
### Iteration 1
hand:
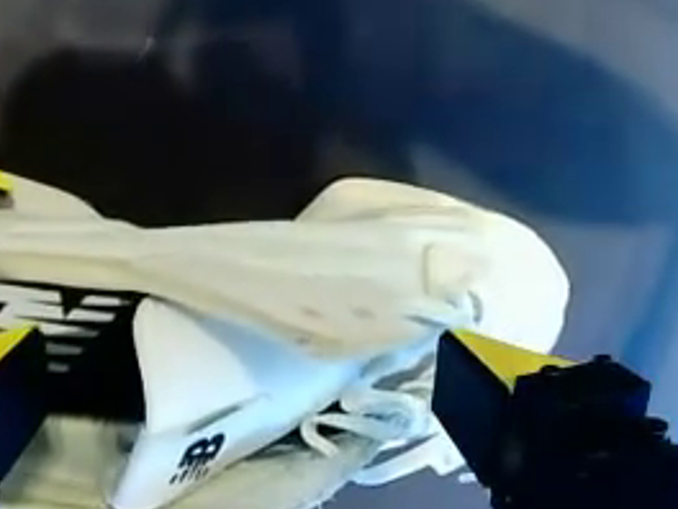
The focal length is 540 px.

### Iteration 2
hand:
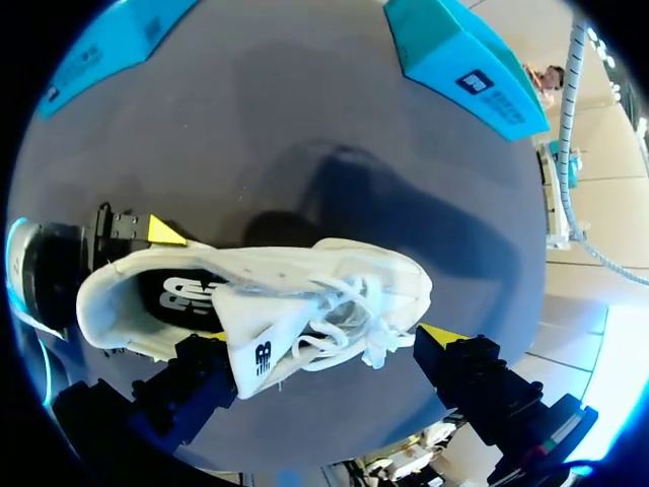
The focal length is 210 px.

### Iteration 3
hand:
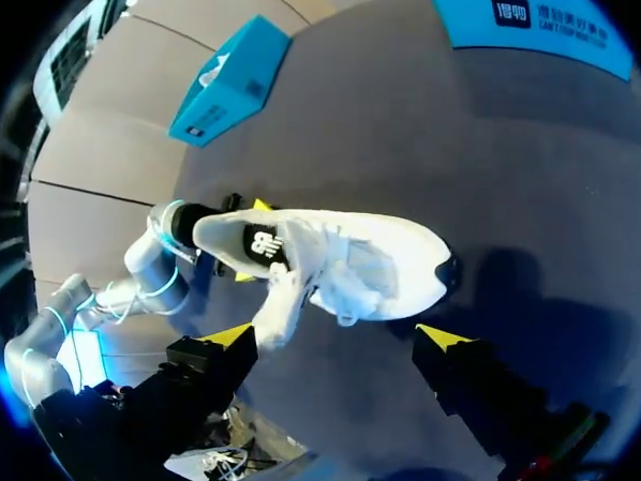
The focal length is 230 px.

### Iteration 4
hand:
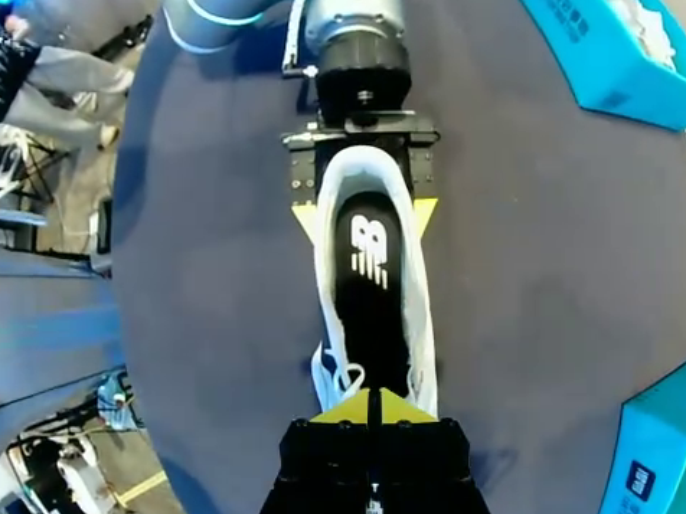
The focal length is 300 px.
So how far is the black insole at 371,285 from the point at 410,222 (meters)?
approx 0.068m
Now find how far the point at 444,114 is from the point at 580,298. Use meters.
roughly 0.257m
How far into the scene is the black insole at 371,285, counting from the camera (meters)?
It's about 0.248m away.
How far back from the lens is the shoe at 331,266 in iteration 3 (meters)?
About 0.181m from the camera.
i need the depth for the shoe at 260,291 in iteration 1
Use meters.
Maybe 0.111m.
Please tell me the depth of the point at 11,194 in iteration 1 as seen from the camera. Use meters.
Approximately 0.142m.
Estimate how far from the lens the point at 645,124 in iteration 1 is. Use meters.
Looks like 0.345m.
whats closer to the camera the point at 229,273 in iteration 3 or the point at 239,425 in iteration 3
Should be the point at 229,273 in iteration 3.
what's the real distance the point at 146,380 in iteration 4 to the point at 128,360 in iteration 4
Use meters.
I get 0.038m.
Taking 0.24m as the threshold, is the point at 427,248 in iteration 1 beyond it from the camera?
nope
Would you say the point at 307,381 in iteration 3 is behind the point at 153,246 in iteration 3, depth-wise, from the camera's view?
nope
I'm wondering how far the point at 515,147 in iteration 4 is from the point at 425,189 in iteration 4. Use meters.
Estimated: 0.140m.
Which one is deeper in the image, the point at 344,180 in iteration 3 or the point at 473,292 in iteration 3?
I think the point at 344,180 in iteration 3.
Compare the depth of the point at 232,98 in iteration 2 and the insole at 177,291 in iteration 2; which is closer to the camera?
The insole at 177,291 in iteration 2, it seems.
